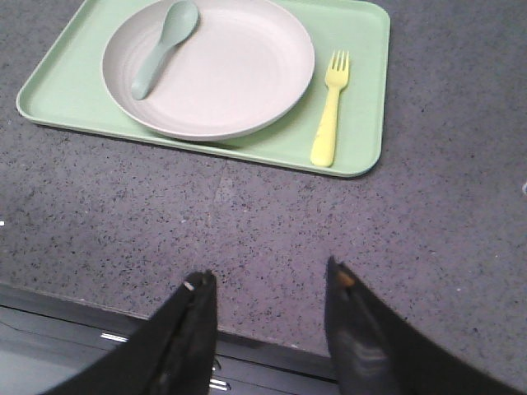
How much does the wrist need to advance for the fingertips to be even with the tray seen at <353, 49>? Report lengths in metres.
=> about 0.407 metres
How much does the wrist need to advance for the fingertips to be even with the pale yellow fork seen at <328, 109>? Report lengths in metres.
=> about 0.322 metres
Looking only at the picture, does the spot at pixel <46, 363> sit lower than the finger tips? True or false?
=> true
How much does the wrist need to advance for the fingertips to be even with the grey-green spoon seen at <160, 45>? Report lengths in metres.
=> about 0.399 metres
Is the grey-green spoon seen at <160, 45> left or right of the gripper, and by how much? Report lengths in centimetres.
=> left by 12.1 centimetres
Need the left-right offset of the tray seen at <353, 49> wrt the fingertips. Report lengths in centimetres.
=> right by 10.3 centimetres
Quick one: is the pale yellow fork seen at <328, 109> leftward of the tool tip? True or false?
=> false
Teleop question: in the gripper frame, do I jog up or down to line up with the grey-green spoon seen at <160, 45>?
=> up
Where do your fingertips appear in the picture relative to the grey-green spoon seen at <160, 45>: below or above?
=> below
